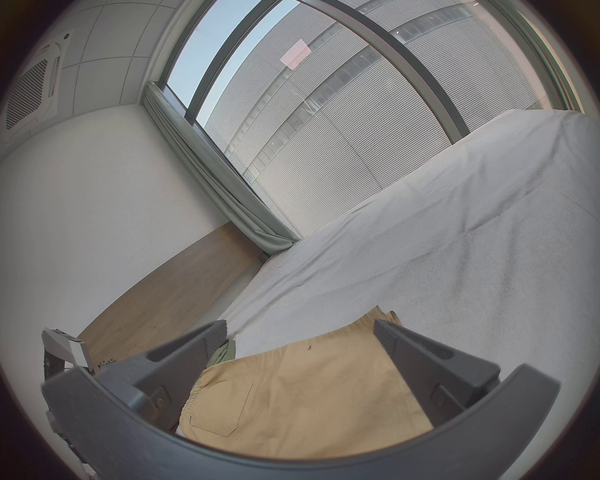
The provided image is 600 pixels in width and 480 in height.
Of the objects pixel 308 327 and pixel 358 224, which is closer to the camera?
pixel 308 327

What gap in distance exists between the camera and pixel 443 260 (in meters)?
0.21

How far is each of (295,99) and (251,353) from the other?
132.3cm

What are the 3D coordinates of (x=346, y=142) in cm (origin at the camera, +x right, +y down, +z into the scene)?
(29.2, -60.7, 88.6)

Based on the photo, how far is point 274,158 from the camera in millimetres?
1105

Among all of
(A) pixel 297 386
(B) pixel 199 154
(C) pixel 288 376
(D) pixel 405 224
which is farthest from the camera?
(B) pixel 199 154

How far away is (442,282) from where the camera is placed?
183 mm

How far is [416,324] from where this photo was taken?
0.17m

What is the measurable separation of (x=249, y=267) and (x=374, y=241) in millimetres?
1073

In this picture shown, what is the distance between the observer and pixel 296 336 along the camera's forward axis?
320mm

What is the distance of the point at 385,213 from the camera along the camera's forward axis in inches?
21.15

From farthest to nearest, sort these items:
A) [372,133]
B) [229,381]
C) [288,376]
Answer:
1. [372,133]
2. [229,381]
3. [288,376]

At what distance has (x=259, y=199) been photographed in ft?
4.23

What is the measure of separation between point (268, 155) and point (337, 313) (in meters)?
1.16

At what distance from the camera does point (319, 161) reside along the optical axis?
100.2 cm

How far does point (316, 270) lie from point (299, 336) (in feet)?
0.87

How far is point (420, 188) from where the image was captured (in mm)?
480

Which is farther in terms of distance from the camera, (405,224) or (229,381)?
(405,224)

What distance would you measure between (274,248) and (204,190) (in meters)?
0.80

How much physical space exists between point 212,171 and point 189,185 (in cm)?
28.8

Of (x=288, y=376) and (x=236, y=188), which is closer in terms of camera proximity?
(x=288, y=376)

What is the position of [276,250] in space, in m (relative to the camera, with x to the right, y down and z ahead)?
(-0.170, 0.072, 1.237)

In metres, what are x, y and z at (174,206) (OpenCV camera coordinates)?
(-0.958, -0.262, 1.046)
